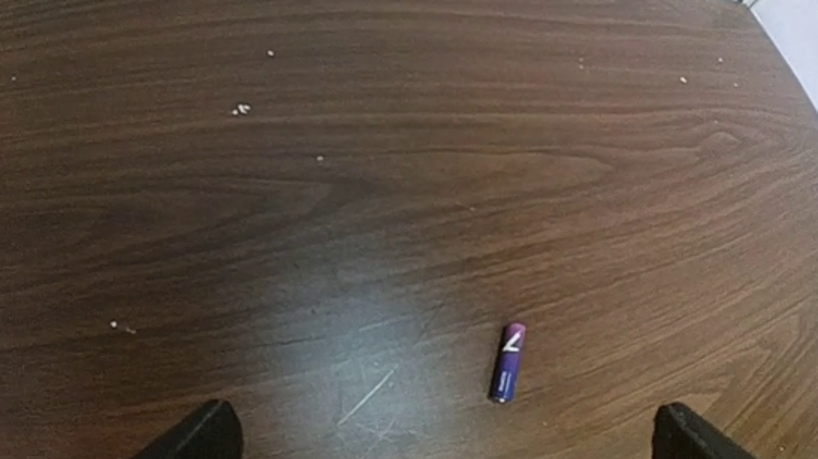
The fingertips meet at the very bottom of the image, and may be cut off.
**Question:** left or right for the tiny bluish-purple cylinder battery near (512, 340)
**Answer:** right

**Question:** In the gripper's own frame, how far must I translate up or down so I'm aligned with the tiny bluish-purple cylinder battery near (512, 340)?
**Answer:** 0.099 m down

